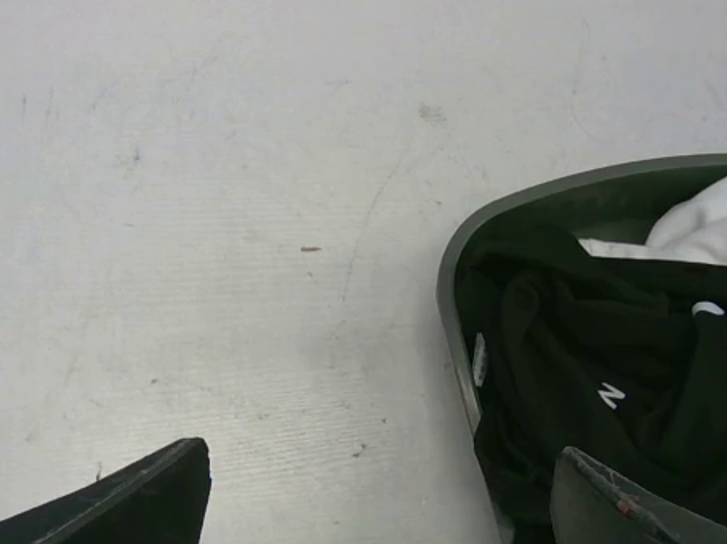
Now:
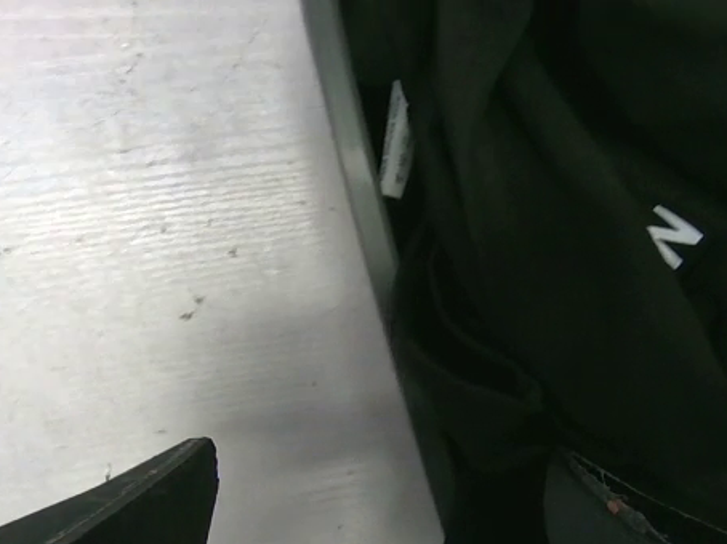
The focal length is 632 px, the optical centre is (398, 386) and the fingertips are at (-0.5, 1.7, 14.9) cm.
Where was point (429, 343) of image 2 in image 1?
[500, 455]
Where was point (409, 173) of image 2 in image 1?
[485, 374]
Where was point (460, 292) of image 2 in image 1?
[514, 429]
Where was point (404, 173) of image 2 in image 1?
[483, 374]
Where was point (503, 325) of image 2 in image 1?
[536, 439]
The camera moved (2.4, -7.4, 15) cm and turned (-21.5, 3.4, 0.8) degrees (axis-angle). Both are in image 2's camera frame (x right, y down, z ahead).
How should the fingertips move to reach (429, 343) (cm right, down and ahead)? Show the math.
Same point in image 1: (500, 455)
Lens distortion: small
Without the rotation = (500, 455) rotated by (21.5, -3.4, -0.8) degrees = (463, 213)
Disparity in y = 213 - 343 = -130 px
Pixels from centre = 213 - 386 = -173 px
Depth = (focal length * move down - pixels from centre * move ahead) / disparity = (632 * (-7.4) - (-173) * 15) / (-130) = (-4676.8 - (-2595)) / (-130) = -2081.8 / (-130) = 16.0 cm
Right of the camera = (x - centre x) * depth / focal length = (429 - 398) * 16.0 / 632 = 0.8 cm
Down from the camera = (y - centre y) * depth / focal length = (343 - 386) * 16.0 / 632 = -1.1 cm
Offset = (right, down, depth) - fingertips = (0.8, -1.1, 16.0) - (-0.5, 1.7, 14.9) = (1.3, -2.8, 1.1) cm
Between the fingers? no
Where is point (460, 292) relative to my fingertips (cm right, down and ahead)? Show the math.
Same point in image 1: (514, 429)
Lens distortion: small
Without the rotation = (514, 429) rotated by (21.5, -3.4, -0.8) degrees = (479, 185)
Disparity in y = 185 - 292 = -107 px
Pixels from centre = 185 - 386 = -201 px
Depth = (focal length * move down - pixels from centre * move ahead) / disparity = (632 * (-7.4) - (-201) * 15) / (-107) = (-4676.8 - (-3015)) / (-107) = -1661.8 / (-107) = 15.5 cm
Right of the camera = (x - centre x) * depth / focal length = (460 - 398) * 15.5 / 632 = 1.5 cm
Down from the camera = (y - centre y) * depth / focal length = (292 - 386) * 15.5 / 632 = -2.3 cm
Offset = (right, down, depth) - fingertips = (1.5, -2.3, 15.5) - (-0.5, 1.7, 14.9) = (2.0, -4.0, 0.6) cm
Between the fingers? no
